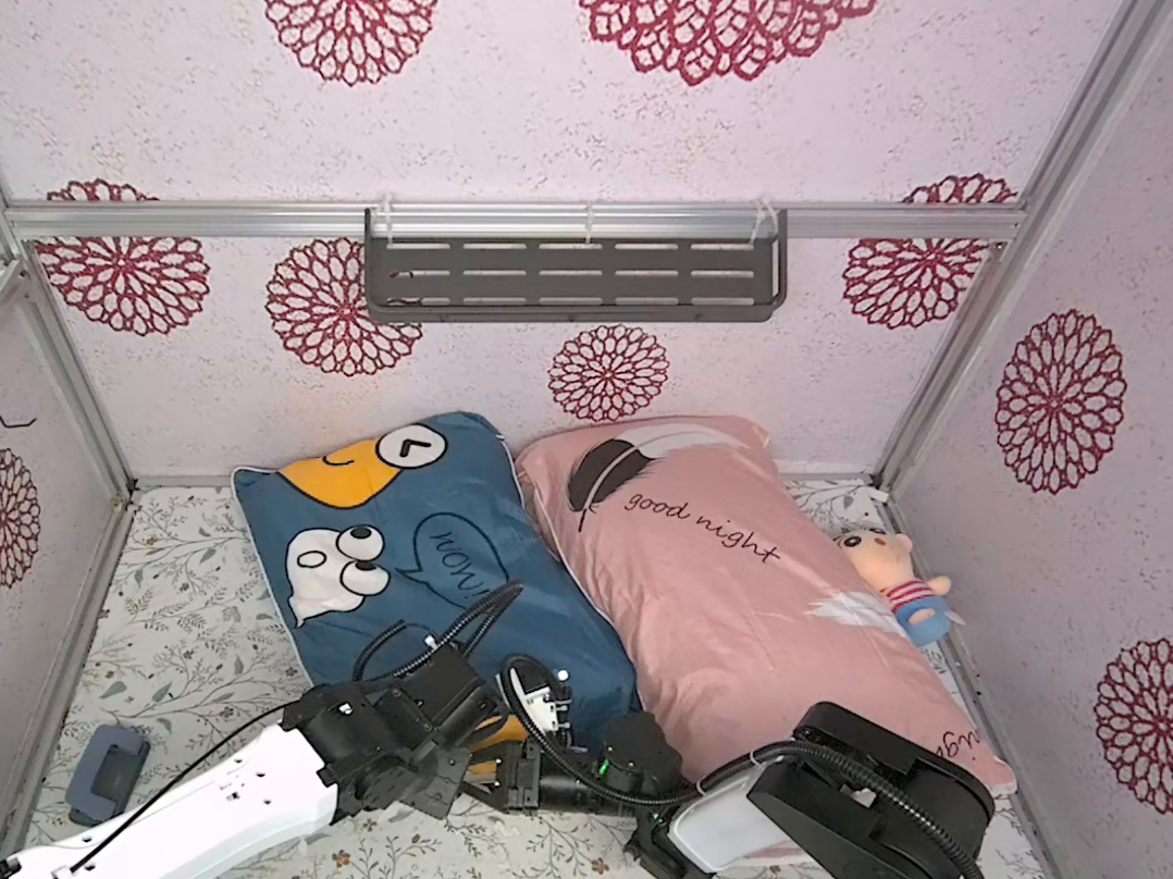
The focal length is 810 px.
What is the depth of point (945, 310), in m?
1.070
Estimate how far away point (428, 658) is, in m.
0.615
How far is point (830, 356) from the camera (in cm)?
112.9
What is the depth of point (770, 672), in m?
0.868
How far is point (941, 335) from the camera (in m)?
1.092
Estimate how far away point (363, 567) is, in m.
1.037
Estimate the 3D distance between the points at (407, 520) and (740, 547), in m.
0.422
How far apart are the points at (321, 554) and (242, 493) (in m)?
0.231
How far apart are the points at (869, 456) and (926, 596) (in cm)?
31.1
